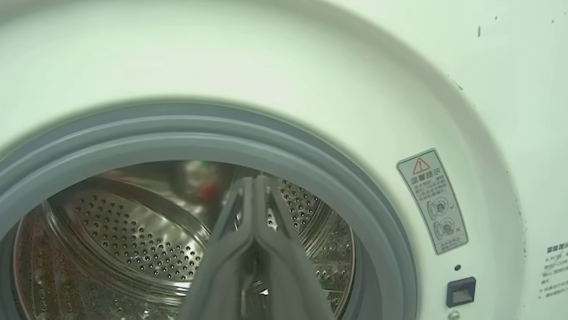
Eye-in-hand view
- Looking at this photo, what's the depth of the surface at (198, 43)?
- ~163 millimetres
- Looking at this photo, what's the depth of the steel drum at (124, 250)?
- ~572 millimetres
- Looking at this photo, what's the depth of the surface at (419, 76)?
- ~186 millimetres
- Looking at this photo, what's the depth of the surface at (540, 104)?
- ~199 millimetres
